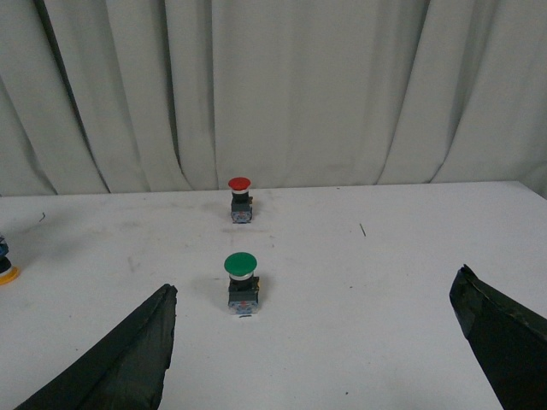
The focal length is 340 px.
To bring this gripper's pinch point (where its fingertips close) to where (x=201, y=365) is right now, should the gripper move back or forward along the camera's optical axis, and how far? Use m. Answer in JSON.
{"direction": "forward", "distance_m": 0.272}

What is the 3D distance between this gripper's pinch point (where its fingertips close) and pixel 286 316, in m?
0.346

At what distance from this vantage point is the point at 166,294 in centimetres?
9.2

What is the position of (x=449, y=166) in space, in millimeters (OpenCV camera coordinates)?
(365, -87, 702)

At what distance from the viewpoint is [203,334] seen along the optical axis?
40.7cm

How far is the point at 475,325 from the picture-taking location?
0.091 metres

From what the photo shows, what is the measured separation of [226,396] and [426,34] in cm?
59.4

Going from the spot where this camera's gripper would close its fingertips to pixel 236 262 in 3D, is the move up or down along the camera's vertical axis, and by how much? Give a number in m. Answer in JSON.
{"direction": "down", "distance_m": 0.041}

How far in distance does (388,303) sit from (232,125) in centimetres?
39.6

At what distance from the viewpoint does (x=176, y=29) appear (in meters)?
0.519

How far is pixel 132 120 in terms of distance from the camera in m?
0.601

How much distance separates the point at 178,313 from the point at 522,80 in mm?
686

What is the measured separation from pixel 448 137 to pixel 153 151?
0.572m

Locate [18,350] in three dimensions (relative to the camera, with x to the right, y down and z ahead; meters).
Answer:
(-0.296, 0.164, 0.391)

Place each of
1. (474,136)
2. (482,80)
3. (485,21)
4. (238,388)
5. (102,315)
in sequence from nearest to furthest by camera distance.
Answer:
(238,388)
(102,315)
(485,21)
(482,80)
(474,136)

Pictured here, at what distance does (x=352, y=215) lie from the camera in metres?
0.626

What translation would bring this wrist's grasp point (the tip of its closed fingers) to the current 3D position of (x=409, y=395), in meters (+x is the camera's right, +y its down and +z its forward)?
(0.129, 0.165, 0.240)

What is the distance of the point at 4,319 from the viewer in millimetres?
431

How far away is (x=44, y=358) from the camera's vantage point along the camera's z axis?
38.1 cm

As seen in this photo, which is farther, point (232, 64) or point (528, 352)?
point (232, 64)

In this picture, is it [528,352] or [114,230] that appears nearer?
[528,352]

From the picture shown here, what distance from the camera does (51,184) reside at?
69.5cm

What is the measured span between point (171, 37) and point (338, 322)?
486 mm

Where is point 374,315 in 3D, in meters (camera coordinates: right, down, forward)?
(0.127, 0.134, 0.427)

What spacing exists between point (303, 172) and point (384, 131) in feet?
0.564

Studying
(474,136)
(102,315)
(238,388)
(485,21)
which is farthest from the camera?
(474,136)
